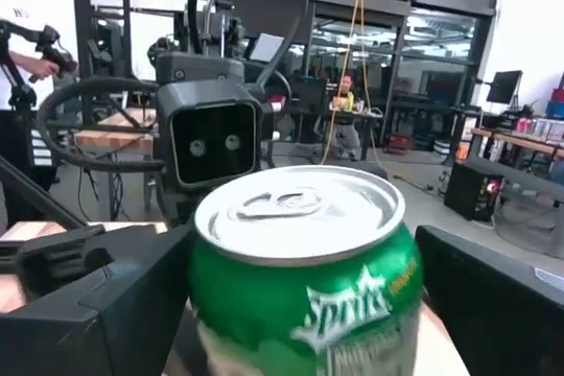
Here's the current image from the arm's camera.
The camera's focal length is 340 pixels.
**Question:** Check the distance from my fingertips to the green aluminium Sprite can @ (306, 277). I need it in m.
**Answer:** 0.037 m.

